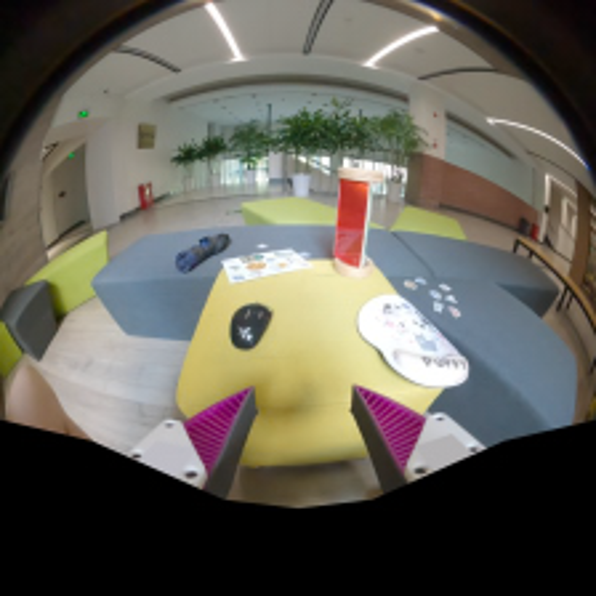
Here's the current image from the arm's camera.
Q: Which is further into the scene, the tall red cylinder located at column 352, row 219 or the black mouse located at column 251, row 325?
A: The tall red cylinder
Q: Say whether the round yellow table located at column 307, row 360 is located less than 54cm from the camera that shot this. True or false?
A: True
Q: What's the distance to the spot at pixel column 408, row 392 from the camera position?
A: 27.7cm
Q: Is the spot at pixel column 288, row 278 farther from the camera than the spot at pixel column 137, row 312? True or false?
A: False
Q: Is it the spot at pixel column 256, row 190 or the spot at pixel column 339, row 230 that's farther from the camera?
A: The spot at pixel column 256, row 190
